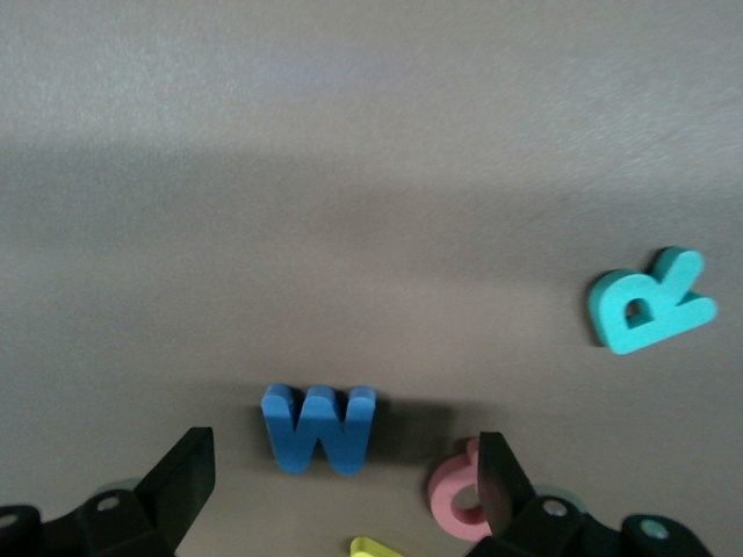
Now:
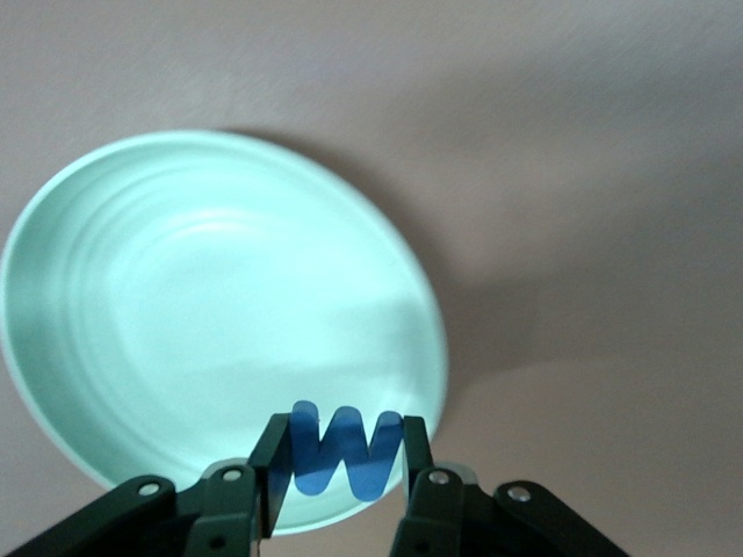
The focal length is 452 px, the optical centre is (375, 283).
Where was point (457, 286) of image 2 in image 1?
out of view
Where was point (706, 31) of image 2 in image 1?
out of view
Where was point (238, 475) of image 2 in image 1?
on the gripper
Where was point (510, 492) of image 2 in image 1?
on the gripper
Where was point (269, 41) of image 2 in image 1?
out of view
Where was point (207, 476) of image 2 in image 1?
on the gripper
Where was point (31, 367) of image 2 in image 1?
out of view
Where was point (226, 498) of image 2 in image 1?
on the gripper
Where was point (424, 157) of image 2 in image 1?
out of view
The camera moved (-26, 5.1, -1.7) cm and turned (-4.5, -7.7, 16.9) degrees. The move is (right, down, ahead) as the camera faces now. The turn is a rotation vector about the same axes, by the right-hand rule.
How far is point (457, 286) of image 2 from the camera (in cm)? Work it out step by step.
In image 1: out of view, so can't triangulate
Depth ~ 20.5 cm
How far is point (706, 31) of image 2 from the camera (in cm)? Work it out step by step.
In image 1: out of view, so can't triangulate
Depth ~ 16.4 cm
